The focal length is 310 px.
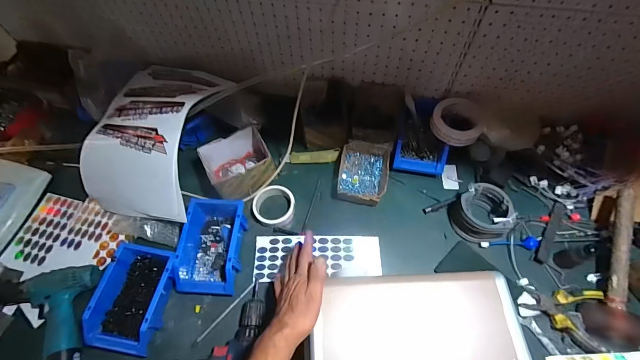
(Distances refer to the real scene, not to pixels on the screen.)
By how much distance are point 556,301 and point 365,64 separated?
0.617 metres

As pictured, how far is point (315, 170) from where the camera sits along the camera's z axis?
75.9 centimetres

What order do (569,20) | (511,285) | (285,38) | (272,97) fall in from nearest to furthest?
(569,20), (511,285), (285,38), (272,97)

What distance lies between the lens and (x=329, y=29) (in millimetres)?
655

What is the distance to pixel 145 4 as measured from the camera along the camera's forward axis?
27.83 inches

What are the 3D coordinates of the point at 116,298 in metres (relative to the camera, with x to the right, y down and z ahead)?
(-0.396, 0.231, 0.611)

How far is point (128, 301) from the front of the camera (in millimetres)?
617

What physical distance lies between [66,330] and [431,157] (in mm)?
834

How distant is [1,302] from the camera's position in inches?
25.13

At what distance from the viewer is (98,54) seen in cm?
79.7

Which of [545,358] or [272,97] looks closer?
[545,358]

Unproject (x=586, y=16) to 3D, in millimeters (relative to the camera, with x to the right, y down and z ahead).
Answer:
(450, -276, 531)

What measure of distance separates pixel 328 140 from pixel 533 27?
454 millimetres

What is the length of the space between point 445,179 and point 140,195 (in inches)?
26.95

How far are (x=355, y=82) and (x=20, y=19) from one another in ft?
2.971

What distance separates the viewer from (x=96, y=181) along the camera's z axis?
72.1 centimetres

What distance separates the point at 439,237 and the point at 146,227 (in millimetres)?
642

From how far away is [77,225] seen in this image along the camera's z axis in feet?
2.425

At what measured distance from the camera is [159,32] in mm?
771

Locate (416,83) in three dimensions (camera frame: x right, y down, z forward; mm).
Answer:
(224, -225, 732)

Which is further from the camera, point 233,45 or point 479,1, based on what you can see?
point 233,45

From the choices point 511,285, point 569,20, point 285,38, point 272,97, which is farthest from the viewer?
point 272,97

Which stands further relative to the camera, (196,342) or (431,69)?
(431,69)
